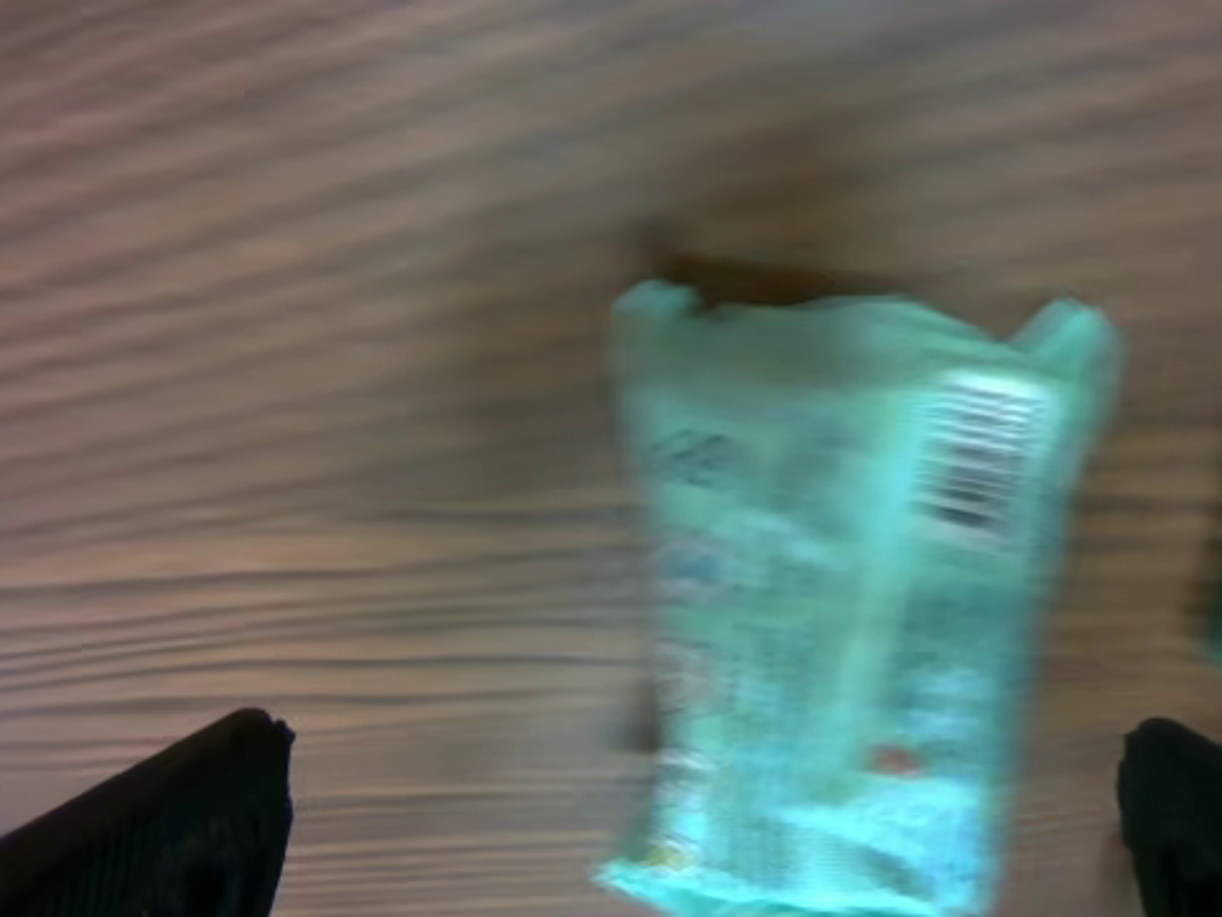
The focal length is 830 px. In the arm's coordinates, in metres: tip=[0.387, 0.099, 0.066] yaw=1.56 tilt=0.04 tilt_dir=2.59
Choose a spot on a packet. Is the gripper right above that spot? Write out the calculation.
Packet: at (861, 441)
Spot straight below the gripper: (720, 492)
Offset right in the picture ≈ 0.023 m
Offset up in the picture ≈ 0.018 m
Picture right, in the arm's axes = (cos(yaw), sin(yaw)) = (cos(1.56), sin(1.56)) = (0.011, 1.000)
Picture up, in the arm's axes = (-sin(yaw), cos(yaw)) = (-1.000, 0.011)
Move = offset right × picture right + offset up × picture up = 0.023 × (0.011, 1.000) + 0.018 × (-1.000, 0.011) = (-0.018, 0.023) m
Target = tip + move = (0.387, 0.099) + (-0.018, 0.023) = (0.369, 0.122) m
Distance to move = √((-0.018)² + 0.023²) = 0.029 m
Lined up (within 0.02 m)? 0.029 ≥ 0.02, so no
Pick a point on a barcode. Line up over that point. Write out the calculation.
Barcode: at (983, 419)
Spot straight below the gripper: (720, 492)
Offset right in the picture ≈ 0.044 m
Offset up in the picture ≈ 0.021 m
Picture right, in the arm's axes = (cos(yaw), sin(yaw)) = (cos(1.56), sin(1.56)) = (0.011, 1.000)
Picture up, in the arm's axes = (-sin(yaw), cos(yaw)) = (-1.000, 0.011)
Move = offset right × picture right + offset up × picture up = 0.044 × (0.011, 1.000) + 0.021 × (-1.000, 0.011) = (-0.021, 0.044) m
Target = tip + move = (0.387, 0.099) + (-0.021, 0.044) = (0.366, 0.143) m
Distance to move = √((-0.021)² + 0.044²) = 0.049 m
Lined up before the move (within 0.02 m)? 0.049 ≥ 0.02, so no
